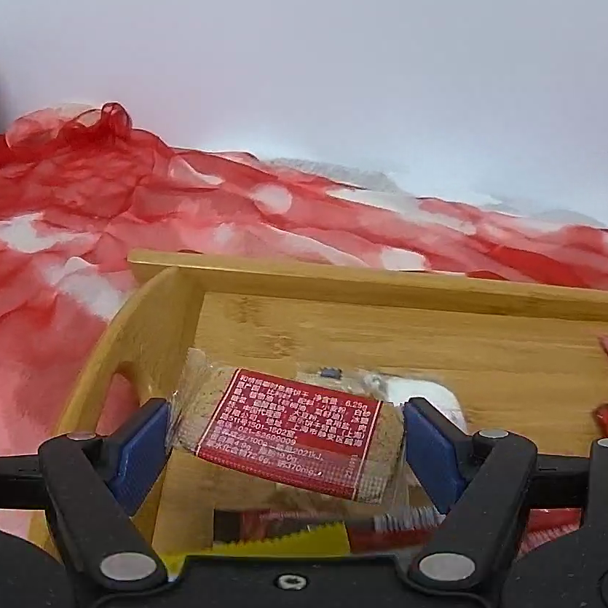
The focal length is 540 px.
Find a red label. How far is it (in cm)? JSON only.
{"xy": [271, 428], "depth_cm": 14.5}
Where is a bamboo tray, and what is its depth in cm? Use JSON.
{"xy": [522, 359], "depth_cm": 26.9}
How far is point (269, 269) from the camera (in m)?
0.288
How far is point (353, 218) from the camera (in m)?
0.384
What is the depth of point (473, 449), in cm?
10.1
